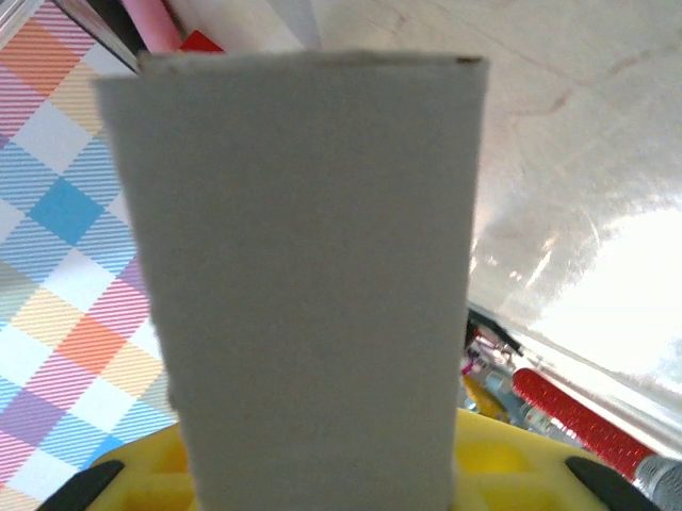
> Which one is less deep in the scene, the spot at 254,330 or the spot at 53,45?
the spot at 254,330
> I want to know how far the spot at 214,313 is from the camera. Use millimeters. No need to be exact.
46 millimeters
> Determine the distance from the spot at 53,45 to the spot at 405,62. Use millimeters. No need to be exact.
851 millimeters
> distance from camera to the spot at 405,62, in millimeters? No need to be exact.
40 millimeters
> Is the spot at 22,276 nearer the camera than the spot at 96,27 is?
no
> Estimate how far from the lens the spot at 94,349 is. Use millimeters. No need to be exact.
772 millimeters
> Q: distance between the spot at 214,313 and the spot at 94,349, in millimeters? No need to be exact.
862 millimeters
